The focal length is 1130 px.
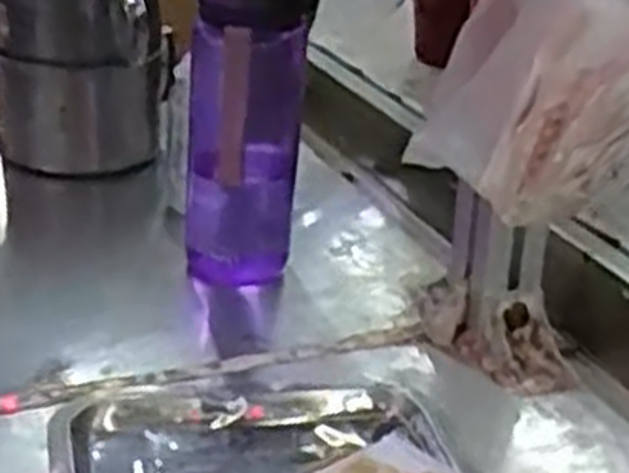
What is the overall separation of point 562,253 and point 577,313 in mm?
40

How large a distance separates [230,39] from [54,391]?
221mm

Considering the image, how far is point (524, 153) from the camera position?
0.511 meters

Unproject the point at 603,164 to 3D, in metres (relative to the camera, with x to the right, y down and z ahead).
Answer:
(0.126, -0.031, 0.498)

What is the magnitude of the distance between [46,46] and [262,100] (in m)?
0.194

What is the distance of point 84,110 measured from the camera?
82.7cm

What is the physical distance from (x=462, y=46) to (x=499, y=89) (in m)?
0.025

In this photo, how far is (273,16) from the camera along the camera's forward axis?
2.137ft

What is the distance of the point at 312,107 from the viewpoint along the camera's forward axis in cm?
96.9

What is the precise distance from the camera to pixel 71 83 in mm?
820

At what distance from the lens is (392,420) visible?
59.9 cm

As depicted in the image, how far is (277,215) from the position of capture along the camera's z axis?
74.6 centimetres

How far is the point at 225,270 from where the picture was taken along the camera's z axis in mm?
735

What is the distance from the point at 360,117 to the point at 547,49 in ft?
1.681

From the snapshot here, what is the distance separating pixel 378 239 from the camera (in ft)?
2.566

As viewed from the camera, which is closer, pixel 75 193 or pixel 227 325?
pixel 227 325

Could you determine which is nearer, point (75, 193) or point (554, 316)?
point (554, 316)

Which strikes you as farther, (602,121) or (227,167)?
(227,167)

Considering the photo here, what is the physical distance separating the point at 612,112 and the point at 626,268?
0.766ft

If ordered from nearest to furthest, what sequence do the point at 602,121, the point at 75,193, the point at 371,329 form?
the point at 602,121 < the point at 371,329 < the point at 75,193

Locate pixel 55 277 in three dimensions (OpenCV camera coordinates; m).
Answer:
(-0.177, 0.028, 0.763)

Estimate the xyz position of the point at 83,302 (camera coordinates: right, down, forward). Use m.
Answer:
(-0.150, 0.043, 0.723)

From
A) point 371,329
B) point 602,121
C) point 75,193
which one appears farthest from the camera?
point 75,193
